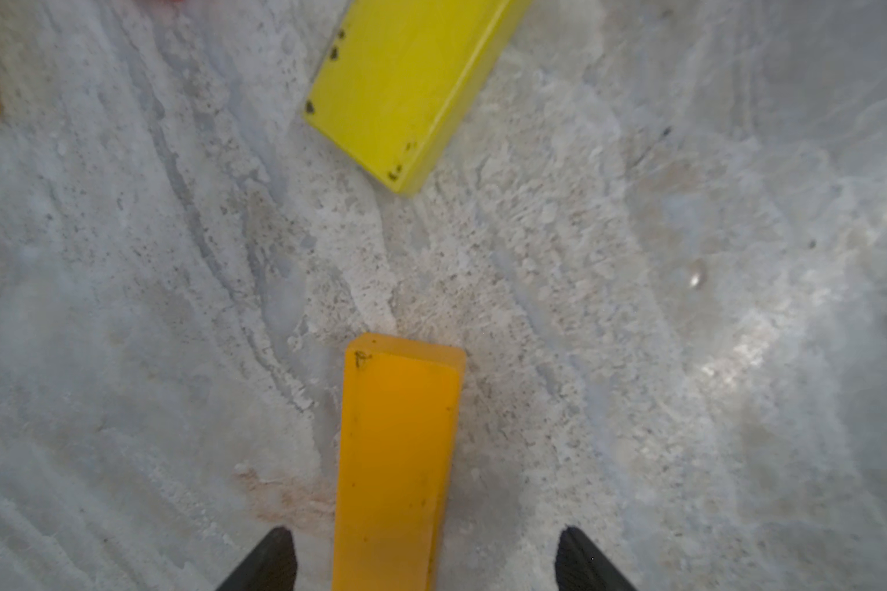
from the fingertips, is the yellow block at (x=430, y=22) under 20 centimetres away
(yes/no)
yes
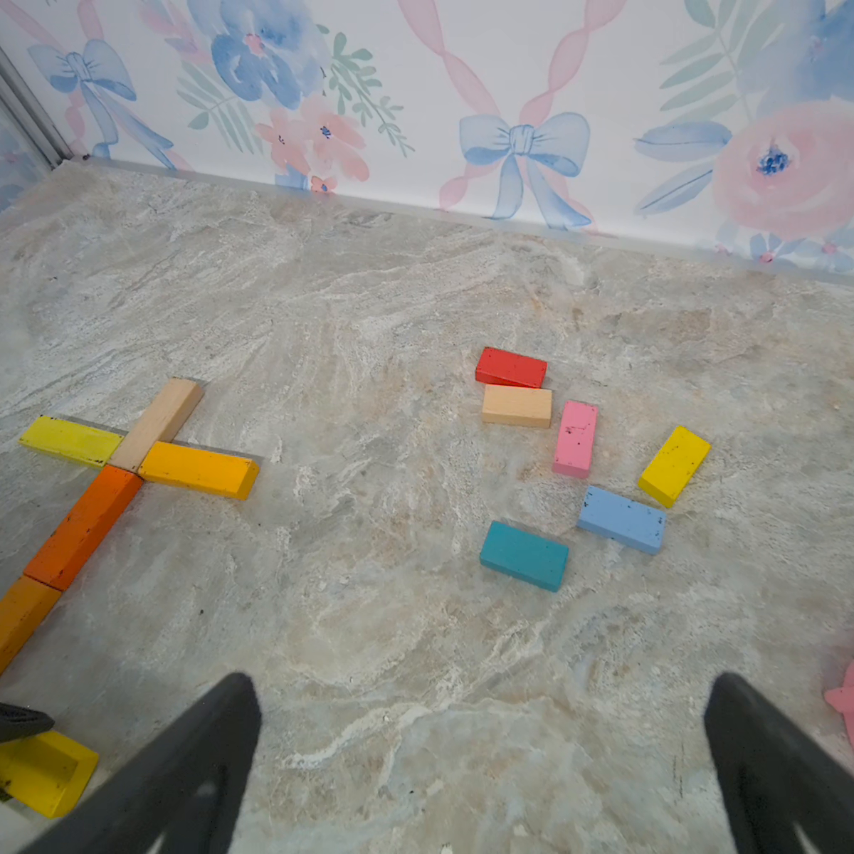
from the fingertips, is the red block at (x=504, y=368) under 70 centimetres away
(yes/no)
yes
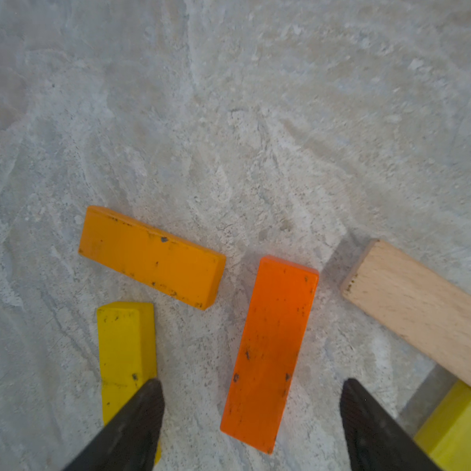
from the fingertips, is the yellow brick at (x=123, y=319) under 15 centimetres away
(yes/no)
yes
